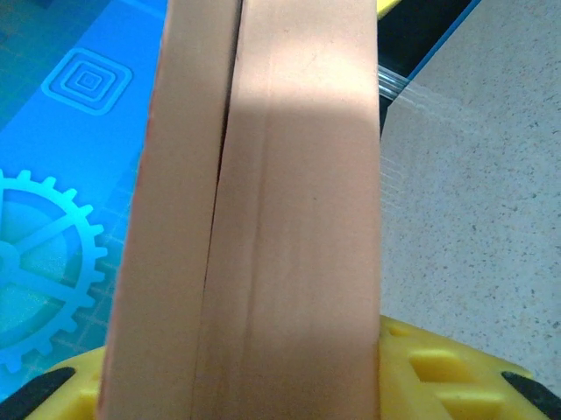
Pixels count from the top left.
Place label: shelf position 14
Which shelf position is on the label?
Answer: Position 14
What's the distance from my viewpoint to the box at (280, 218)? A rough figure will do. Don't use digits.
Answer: Seventy-four millimetres
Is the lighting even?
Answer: No, there's a bright patch near the top.
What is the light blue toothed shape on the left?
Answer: It is a picture of a gear.
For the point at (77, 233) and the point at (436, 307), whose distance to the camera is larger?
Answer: The point at (77, 233)
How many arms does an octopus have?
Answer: Eight
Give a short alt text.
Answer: A brown cardboard object between yellow gripper fingers, above a blue printed surface and a speckled one.
